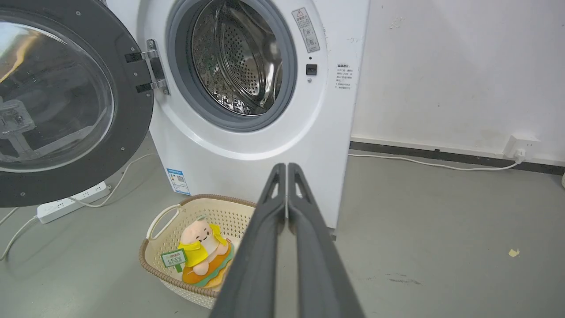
does the spot at pixel (182, 159) sit further than 1000 mm away from the lens
Return JSON.
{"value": false}
What's the depth of the power strip at (71, 205) in this frame (mm)? A rough figure will do. Return JSON.
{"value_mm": 800}
When you look at this picture and think about how far things are from the camera, which would you say is nearer, the spot at pixel (336, 145) or the spot at pixel (422, 208)? Return JSON.
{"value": "spot at pixel (336, 145)"}
So how far is the spot at pixel (182, 159) from the power strip at (71, 205) (mm)? A rough figure will do. Return JSON.
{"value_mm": 528}
Where along the depth axis is the spot at pixel (504, 137), counting from the camera (mm)? A rough figure will do. Return JSON.
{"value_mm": 852}
